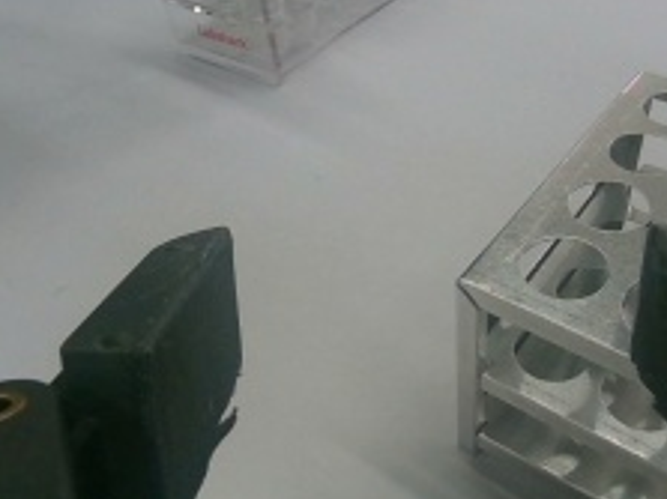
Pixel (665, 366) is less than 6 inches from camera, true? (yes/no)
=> yes
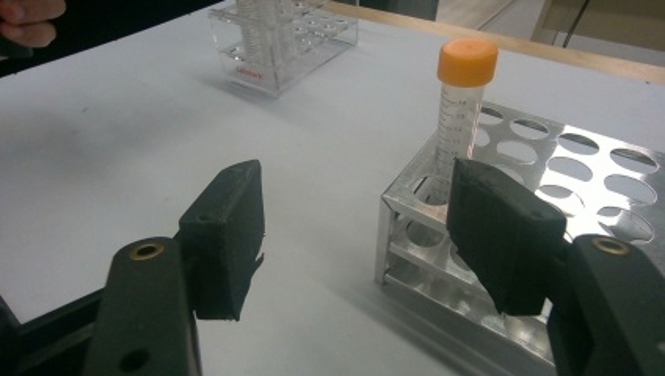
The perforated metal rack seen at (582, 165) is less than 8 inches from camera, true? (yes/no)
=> yes
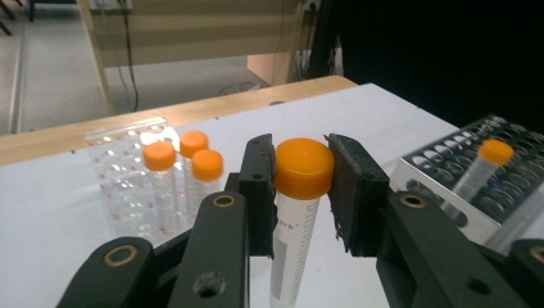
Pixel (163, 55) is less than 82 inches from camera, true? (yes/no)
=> yes
